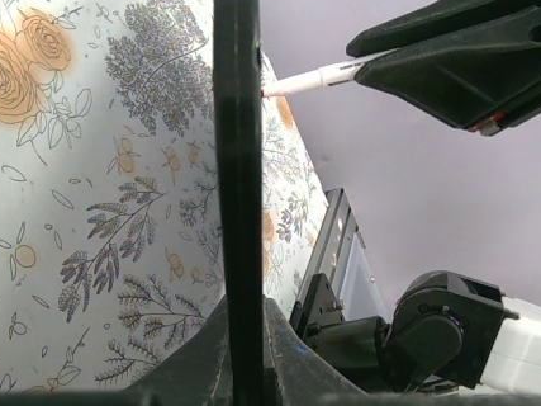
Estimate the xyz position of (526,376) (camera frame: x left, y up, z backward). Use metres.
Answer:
(-0.172, -0.116, -0.326)

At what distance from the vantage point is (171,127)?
1.042 ft

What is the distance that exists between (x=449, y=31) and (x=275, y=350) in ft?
0.670

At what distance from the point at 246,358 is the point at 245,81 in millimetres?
45

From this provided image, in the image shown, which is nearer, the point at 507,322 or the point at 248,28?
the point at 248,28

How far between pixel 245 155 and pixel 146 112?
246 millimetres

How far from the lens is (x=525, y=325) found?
328 mm

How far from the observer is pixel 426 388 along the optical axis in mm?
357

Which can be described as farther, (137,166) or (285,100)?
(285,100)

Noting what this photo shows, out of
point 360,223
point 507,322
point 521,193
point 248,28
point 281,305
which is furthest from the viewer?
point 360,223

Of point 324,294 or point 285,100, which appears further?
point 285,100

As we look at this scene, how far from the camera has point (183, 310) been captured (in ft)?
0.884

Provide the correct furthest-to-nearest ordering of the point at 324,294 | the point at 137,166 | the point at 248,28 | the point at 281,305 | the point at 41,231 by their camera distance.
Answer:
the point at 324,294
the point at 281,305
the point at 137,166
the point at 41,231
the point at 248,28

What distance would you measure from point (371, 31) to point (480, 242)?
0.489 metres

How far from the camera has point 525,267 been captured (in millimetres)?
659

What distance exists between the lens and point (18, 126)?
0.205 metres

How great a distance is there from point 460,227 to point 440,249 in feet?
0.134

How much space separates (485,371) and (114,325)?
25.3 centimetres

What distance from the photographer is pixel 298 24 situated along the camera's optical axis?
1.861 feet

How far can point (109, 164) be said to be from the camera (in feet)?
0.824

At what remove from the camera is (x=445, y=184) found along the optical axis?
62.8 centimetres

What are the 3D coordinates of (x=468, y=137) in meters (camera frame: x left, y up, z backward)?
(-0.231, 0.075, -0.595)

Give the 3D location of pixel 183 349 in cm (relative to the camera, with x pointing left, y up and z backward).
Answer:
(1.8, -3.0, -9.9)
